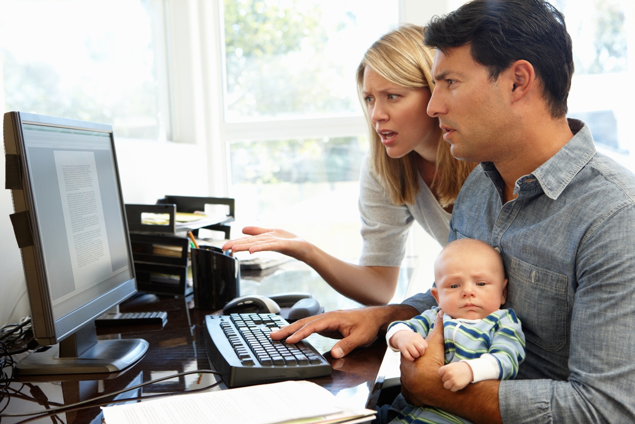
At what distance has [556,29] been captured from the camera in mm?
1109

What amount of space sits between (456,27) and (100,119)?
1.59 meters

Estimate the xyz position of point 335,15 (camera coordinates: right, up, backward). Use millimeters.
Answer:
(104, 1106, -3008)

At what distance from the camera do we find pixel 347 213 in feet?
10.1

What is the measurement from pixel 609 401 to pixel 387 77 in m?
1.07

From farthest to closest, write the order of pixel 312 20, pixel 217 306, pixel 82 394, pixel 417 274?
pixel 312 20 → pixel 417 274 → pixel 217 306 → pixel 82 394

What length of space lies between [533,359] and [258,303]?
0.69m

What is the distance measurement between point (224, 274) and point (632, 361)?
107 cm

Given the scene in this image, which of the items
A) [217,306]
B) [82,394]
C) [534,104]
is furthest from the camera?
[217,306]

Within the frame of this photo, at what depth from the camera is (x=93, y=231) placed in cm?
117

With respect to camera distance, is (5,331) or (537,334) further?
(5,331)

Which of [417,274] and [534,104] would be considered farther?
[417,274]

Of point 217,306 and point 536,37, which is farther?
point 217,306

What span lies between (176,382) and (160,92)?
2.21m

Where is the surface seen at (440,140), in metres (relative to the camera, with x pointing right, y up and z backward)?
(0.39, 0.23, -1.68)

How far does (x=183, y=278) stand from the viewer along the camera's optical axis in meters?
1.70

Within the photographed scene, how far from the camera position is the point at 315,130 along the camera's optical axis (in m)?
3.05

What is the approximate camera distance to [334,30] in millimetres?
3014

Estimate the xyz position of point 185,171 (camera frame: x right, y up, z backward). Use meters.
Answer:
(-0.68, 0.21, -2.74)

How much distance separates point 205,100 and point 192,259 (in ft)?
5.56

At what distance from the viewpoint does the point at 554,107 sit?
1.13m

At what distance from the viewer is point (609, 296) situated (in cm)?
89

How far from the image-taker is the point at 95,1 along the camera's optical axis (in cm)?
218
